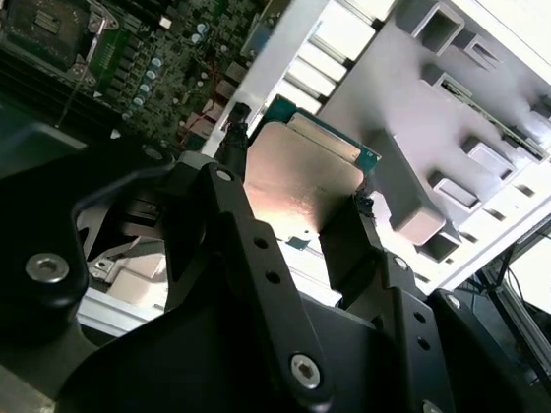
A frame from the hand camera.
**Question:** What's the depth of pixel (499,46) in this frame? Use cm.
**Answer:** approx. 34.5cm

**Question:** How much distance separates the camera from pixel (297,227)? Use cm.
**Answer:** approx. 15.4cm

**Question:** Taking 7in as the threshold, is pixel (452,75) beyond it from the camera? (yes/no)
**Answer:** yes

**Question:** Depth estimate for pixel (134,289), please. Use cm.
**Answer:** approx. 27.9cm

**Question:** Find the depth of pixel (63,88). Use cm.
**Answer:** approx. 34.5cm

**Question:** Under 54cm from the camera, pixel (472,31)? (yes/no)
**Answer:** yes

